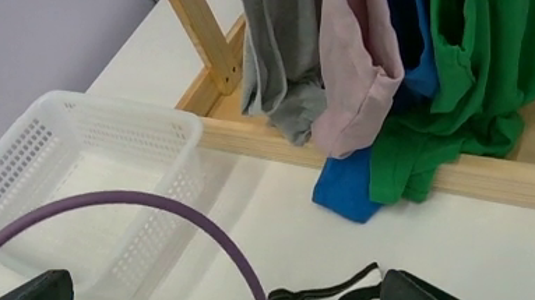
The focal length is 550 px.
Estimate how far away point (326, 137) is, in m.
0.562
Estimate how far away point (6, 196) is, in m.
0.821
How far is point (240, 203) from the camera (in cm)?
69.8
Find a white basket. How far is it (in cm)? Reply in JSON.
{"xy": [76, 144], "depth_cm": 87.9}
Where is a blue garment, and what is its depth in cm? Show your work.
Location: (342, 186)
Edge pixels: (314, 195), (367, 185)
Apparent size = sqrt((367 - 314)**2 + (195 - 185)**2) = 54 px
Real size ~ 6.3 cm
Depth = focal length * real size / apparent size = 550 * 6.3 / 54 = 64.2 cm
